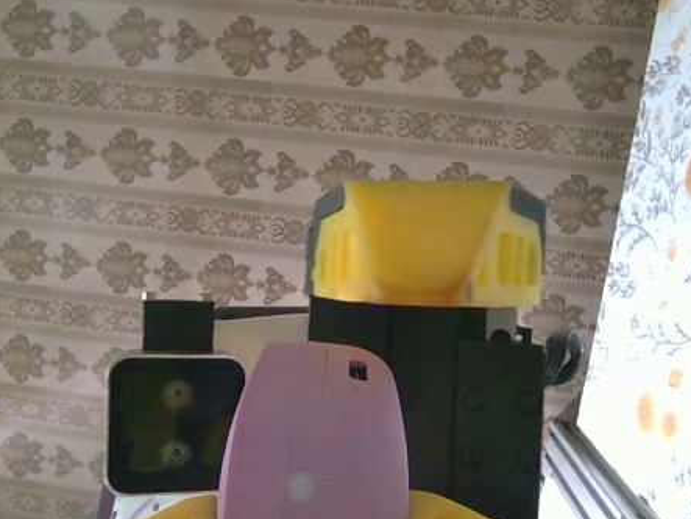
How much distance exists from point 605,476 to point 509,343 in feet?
1.63

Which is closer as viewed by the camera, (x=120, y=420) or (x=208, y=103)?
(x=120, y=420)

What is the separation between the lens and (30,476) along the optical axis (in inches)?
31.94

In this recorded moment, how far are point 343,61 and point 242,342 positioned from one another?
1.957 feet

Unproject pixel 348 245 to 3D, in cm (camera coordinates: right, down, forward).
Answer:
(0.0, -0.3, 12.5)

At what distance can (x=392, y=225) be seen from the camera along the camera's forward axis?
11.8 cm

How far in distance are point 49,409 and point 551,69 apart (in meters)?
0.77

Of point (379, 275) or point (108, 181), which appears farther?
point (108, 181)

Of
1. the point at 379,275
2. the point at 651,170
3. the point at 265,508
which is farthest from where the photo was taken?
the point at 651,170

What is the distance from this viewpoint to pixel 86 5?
732mm

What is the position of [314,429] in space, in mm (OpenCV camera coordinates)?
(-5, 25, 87)

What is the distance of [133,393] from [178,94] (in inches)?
25.02

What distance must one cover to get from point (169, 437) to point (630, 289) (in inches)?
20.98

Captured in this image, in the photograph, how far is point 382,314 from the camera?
0.585 ft

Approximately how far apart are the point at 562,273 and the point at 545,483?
0.852ft

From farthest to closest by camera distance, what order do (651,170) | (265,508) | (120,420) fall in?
(651,170), (120,420), (265,508)

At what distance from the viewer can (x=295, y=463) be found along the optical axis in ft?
0.27

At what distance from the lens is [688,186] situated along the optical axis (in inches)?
20.33

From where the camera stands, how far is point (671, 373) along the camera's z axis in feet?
1.63

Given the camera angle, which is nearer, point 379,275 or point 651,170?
point 379,275

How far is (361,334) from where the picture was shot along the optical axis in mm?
178

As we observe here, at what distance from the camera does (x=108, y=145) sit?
2.463 feet

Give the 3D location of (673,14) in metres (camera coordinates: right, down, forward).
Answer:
(0.299, -0.223, 0.591)
